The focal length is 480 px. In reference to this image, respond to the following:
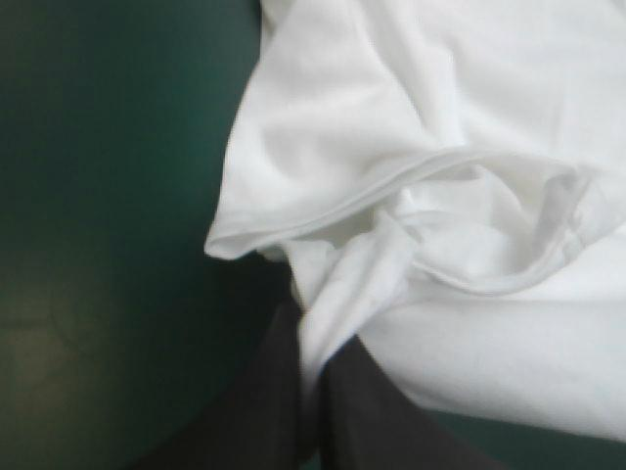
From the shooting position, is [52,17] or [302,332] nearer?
[302,332]

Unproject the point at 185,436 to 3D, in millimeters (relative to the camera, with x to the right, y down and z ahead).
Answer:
(-17, 30, 66)

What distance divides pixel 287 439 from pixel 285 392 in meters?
0.014

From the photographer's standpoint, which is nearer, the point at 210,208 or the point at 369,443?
the point at 369,443

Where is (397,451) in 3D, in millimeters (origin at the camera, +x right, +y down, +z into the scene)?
(11, 31, 62)

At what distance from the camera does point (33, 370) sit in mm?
197

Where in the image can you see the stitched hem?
[391,186]

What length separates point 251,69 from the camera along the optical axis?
0.713 ft

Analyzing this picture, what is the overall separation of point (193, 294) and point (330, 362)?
0.427 ft

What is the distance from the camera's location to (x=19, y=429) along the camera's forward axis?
0.195 metres

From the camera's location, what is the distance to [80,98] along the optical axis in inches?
8.18

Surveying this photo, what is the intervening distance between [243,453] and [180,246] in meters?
0.155

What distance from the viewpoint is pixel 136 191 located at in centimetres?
20.8

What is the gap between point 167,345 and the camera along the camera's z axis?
0.204 meters

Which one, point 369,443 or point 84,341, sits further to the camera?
point 84,341

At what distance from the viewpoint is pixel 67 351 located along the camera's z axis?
0.654 ft

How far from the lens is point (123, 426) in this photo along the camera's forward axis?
200mm

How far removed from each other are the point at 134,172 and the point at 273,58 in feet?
0.256
